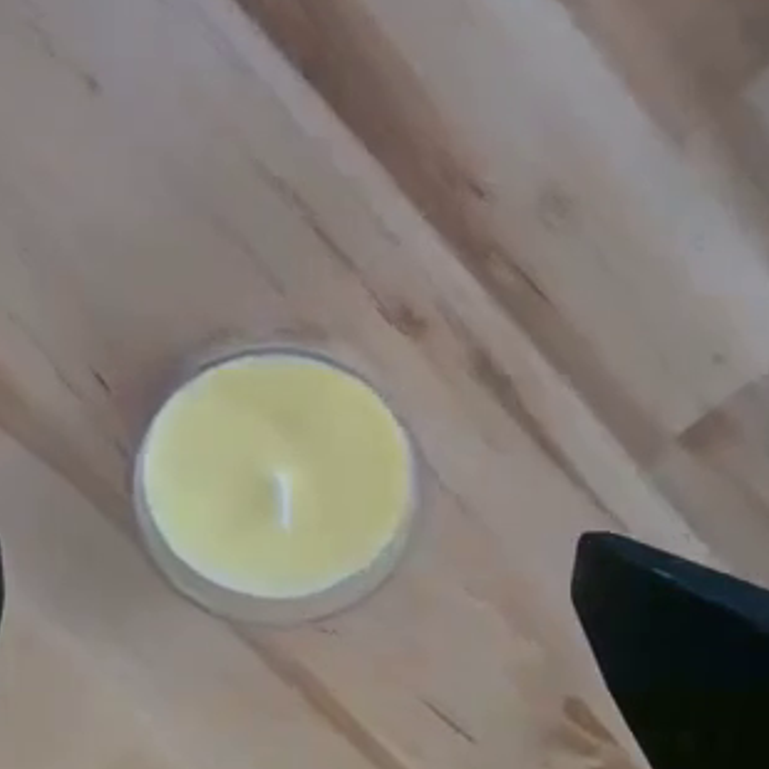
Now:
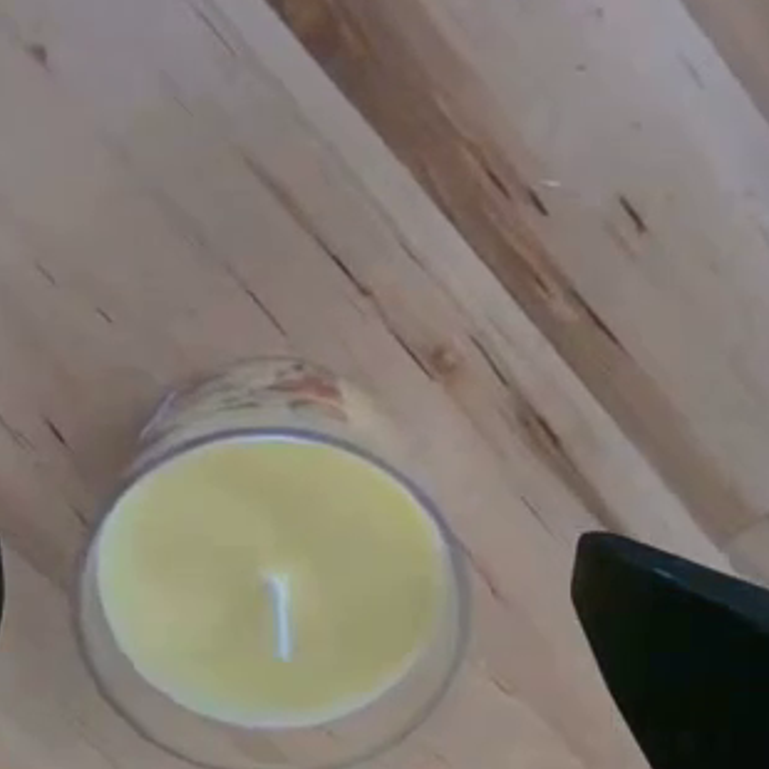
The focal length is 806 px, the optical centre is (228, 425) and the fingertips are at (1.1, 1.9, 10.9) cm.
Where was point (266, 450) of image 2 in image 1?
[271, 367]
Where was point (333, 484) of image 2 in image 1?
[324, 398]
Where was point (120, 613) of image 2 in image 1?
[161, 510]
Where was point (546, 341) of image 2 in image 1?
[495, 302]
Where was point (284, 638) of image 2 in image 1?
[286, 519]
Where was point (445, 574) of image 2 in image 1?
[409, 474]
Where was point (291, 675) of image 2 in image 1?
[292, 552]
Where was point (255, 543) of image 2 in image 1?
[264, 448]
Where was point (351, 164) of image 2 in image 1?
[338, 167]
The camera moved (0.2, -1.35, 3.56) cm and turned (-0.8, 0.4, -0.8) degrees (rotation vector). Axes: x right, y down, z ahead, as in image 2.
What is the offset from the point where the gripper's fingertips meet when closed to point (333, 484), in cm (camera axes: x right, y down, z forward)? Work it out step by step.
Match in image 1: (324, 398)
Lens distortion: small
With the camera's turn undone = (324, 398) rotated by (0.8, -0.4, 0.8) degrees = (319, 388)
Parallax in y = 388 - 484 = -96 px
Pixels from centre = 388 - 425 = -37 px
Depth = (focal length · move down - pixels from centre · move ahead) / parallax = (806 · (-1.35) - (-37) · 3.56) / (-96) = (-1088.1 - (-131.72)) / (-96) = -956.38 / (-96) = 10.0 cm
Right of the camera = (x - centre x) · depth / focal length = (333 - 228) · 10.0 / 806 = 1.3 cm
Down from the camera = (y - centre y) · depth / focal length = (484 - 425) · 10.0 / 806 = 0.7 cm
From the fingertips = (right, down, depth) - fingertips = (1.3, 0.7, 10.0) - (1.1, 1.9, 10.9) = (0.2, -1.2, -0.9) cm
Is that point where the fingertips would close? maybe
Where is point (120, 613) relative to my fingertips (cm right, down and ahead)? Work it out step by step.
Match in image 1: (161, 510)
Lens distortion: small
With the camera's turn undone = (161, 510) rotated by (0.8, -0.4, 0.8) degrees = (154, 498)
Parallax in y = 498 - 613 = -115 px
Pixels from centre = 498 - 425 = 73 px
Depth = (focal length · move down - pixels from centre · move ahead) / parallax = (806 · (-1.35) - 73 · 3.56) / (-115) = (-1088.1 - 259.88) / (-115) = -1347.98 / (-115) = 11.7 cm
Right of the camera = (x - centre x) · depth / focal length = (120 - 228) · 11.7 / 806 = -1.6 cm
Down from the camera = (y - centre y) · depth / focal length = (613 - 425) · 11.7 / 806 = 2.7 cm
From the fingertips = (right, down, depth) - fingertips = (-1.6, 2.7, 11.7) - (1.1, 1.9, 10.9) = (-2.7, 0.8, 0.8) cm
Is that point where the fingertips would close? maybe
